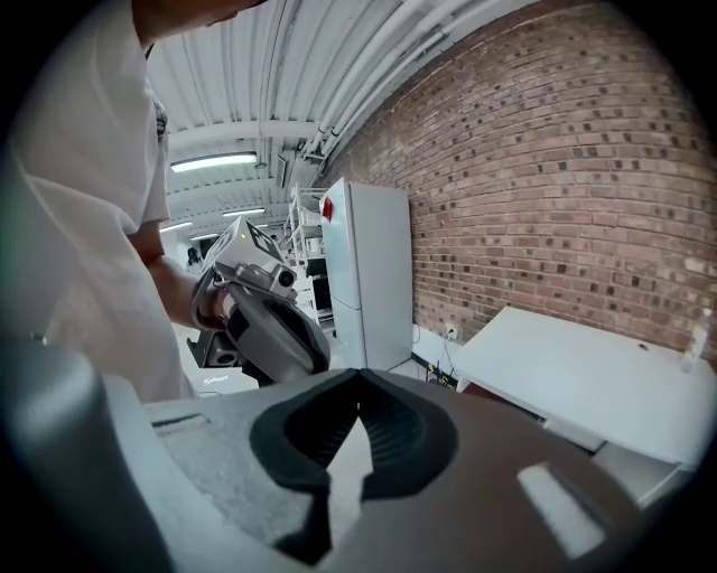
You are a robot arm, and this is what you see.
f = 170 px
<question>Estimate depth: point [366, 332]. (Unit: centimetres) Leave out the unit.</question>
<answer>121.4</answer>
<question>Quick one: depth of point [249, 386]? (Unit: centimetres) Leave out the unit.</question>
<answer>128.8</answer>
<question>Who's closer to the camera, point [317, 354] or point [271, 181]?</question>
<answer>point [317, 354]</answer>
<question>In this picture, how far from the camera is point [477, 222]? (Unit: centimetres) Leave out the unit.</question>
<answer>84.0</answer>
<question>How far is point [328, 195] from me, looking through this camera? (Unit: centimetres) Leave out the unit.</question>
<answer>113.4</answer>
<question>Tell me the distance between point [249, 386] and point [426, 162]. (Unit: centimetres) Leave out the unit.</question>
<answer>240.7</answer>
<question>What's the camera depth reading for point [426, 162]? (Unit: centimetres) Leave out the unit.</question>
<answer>103.6</answer>
